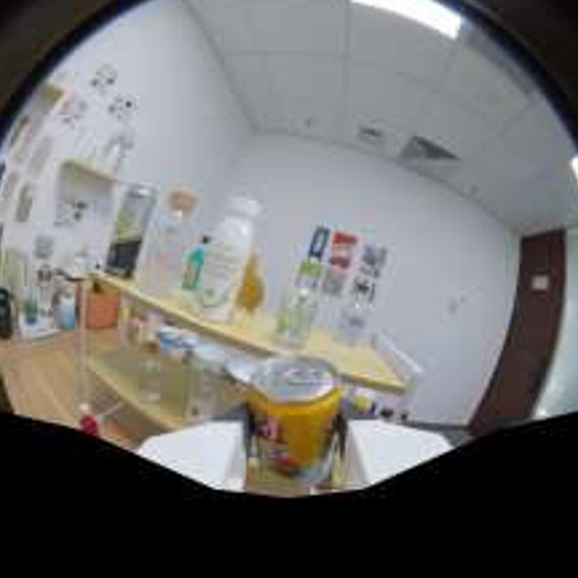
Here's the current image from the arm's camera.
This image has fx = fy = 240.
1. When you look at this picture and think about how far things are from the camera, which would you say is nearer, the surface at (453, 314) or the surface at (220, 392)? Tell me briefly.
The closer one is the surface at (220, 392).
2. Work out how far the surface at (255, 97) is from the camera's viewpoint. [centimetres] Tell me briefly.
Depth: 153cm.
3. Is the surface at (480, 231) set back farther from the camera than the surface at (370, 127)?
Yes.
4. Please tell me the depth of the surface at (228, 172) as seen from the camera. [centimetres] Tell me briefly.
It's roughly 203cm from the lens.
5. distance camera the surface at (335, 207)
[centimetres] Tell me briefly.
Looks like 203cm.
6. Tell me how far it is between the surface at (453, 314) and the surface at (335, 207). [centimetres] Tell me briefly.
About 159cm apart.
